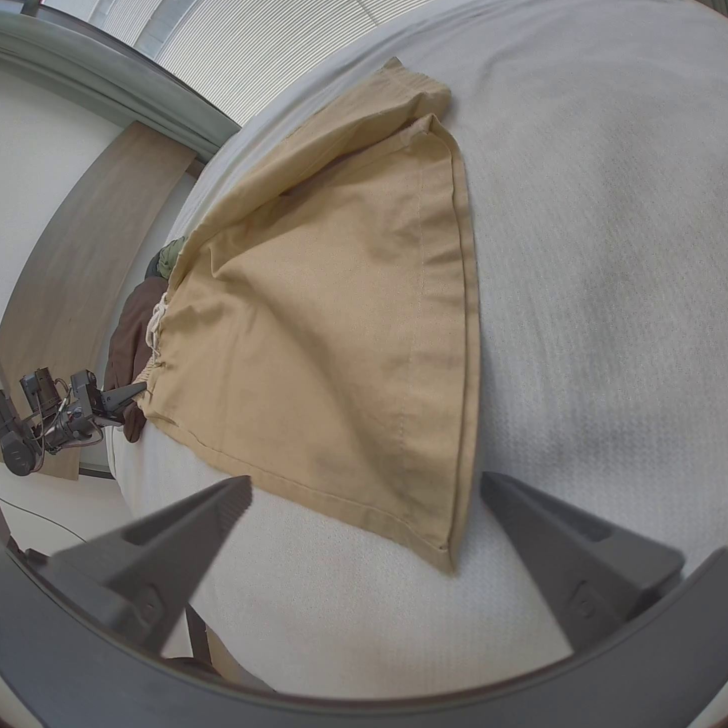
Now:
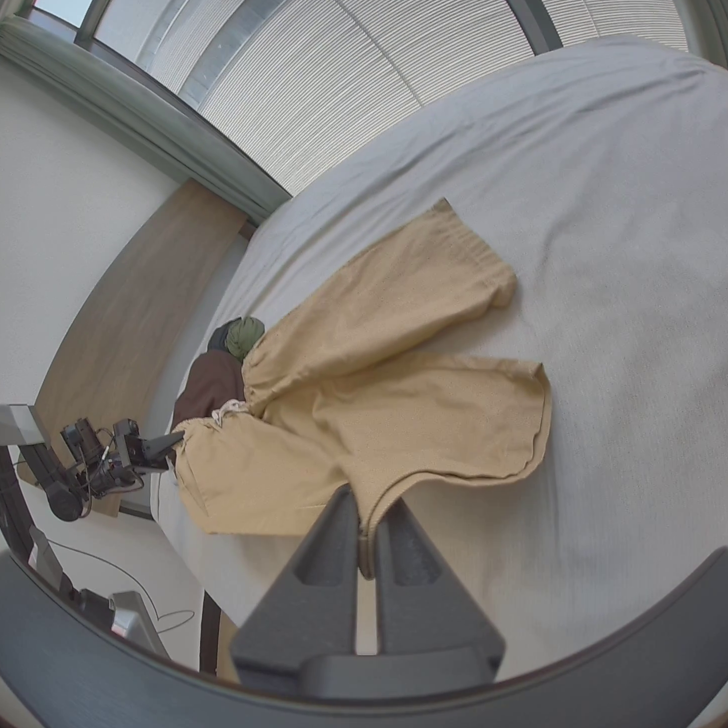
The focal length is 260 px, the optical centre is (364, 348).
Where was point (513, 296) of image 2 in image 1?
[447, 110]
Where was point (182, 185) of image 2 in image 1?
[127, 129]
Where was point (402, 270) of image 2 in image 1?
[323, 127]
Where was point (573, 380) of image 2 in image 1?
[534, 160]
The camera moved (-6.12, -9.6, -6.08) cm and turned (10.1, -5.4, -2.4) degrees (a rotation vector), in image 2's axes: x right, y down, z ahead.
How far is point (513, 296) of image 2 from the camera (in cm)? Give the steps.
In image 1: (447, 110)
Lens distortion: too large to triangulate
Depth by eye: about 22.8 cm
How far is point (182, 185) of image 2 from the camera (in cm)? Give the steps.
In image 1: (127, 129)
Lens distortion: too large to triangulate
Depth by eye: about 101.7 cm
